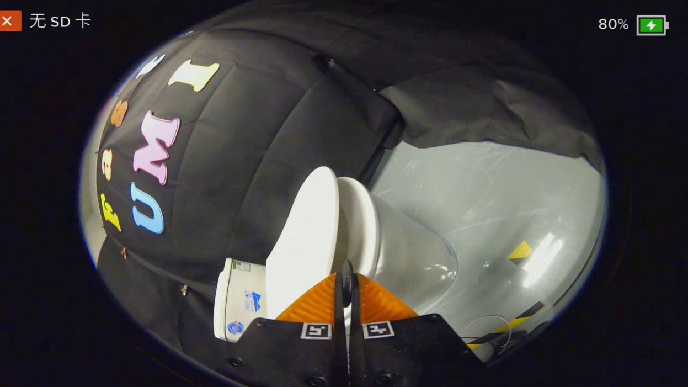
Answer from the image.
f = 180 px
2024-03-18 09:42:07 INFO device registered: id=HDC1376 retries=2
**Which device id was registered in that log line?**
The registered device id was HDC1376.

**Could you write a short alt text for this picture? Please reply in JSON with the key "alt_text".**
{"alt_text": "Fisheye view of a gripper in front of a toilet with its lid raised"}

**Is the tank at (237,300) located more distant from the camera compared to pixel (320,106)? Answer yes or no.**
no

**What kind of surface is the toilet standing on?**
It stands on a smooth, shiny grey floor.

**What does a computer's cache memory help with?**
Faster access to frequently used data

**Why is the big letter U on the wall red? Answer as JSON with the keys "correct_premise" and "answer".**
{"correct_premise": false, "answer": "The letter U isn't red; it is light blue."}

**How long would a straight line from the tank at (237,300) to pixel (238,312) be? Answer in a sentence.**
I'd say 2.3 in.

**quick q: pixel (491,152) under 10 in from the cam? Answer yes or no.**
no

